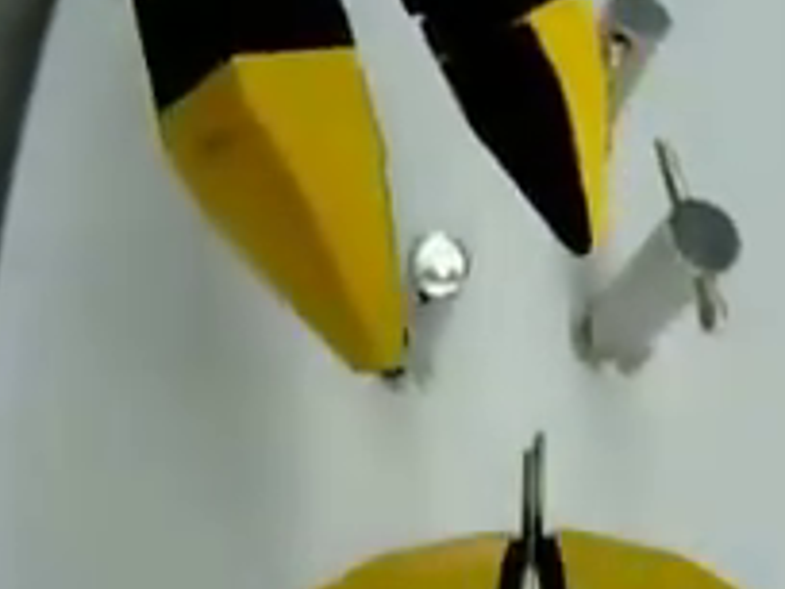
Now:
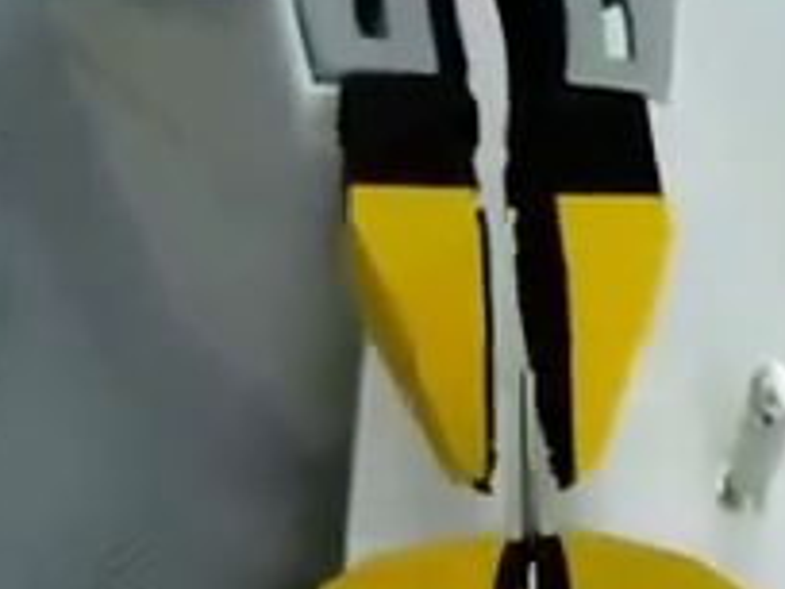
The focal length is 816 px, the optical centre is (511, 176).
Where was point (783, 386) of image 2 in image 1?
[443, 262]
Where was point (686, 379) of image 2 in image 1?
hidden
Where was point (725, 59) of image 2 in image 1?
out of view
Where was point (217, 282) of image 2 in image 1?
out of view
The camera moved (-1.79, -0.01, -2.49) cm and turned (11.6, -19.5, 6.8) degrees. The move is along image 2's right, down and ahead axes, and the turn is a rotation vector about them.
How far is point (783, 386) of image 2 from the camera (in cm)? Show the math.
In image 1: (443, 262)
Lens distortion: too large to triangulate
Estimated depth: about 18.0 cm
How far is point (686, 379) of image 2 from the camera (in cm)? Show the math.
In image 1: hidden, so can't triangulate
Estimated depth: about 25.4 cm
